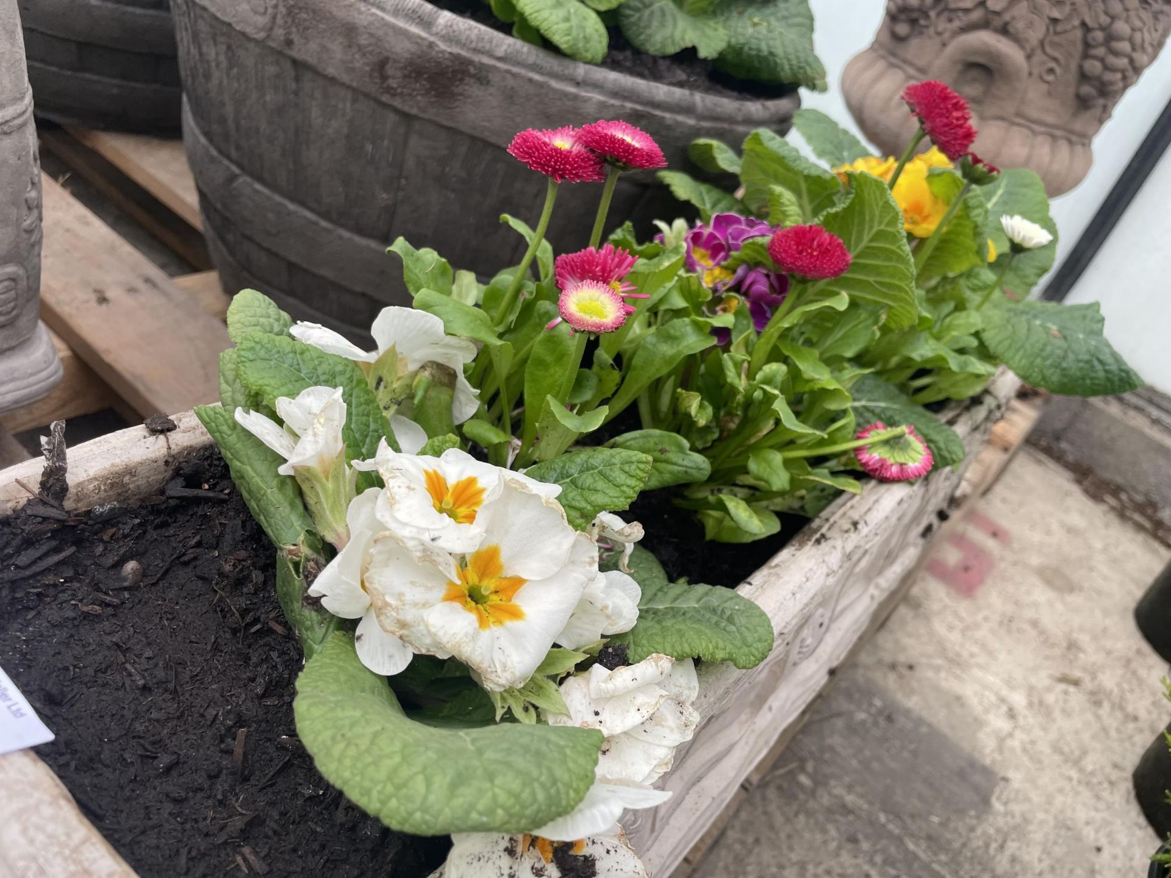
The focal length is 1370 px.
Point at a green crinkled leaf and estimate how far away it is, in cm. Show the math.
Position in the image: (433, 755)
Edges: (293, 711), (579, 800)
Size in pixels = sqrt((579 - 293)**2 + (800 - 711)**2) = 300 px
True size ~ 6.8 cm
Depth = focal length * true size / size in pixels = 1370 * 6.8 / 300 = 31.1 cm
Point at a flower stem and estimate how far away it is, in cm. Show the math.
Position in the image: (528, 254)
Edges: (497, 325), (556, 183)
Size in pixels = sqrt((556 - 497)**2 + (325 - 183)**2) = 154 px
True size ~ 4.8 cm
Depth = focal length * true size / size in pixels = 1370 * 4.8 / 154 = 42.7 cm
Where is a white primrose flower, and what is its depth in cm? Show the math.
Position in the image: (465, 582)
Edges: (334, 558), (585, 586)
Size in pixels = sqrt((585 - 334)**2 + (586 - 558)**2) = 253 px
True size ~ 6.4 cm
Depth = focal length * true size / size in pixels = 1370 * 6.4 / 253 = 34.7 cm
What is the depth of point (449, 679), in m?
0.388
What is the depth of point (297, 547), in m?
0.370
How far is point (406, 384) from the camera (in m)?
0.422
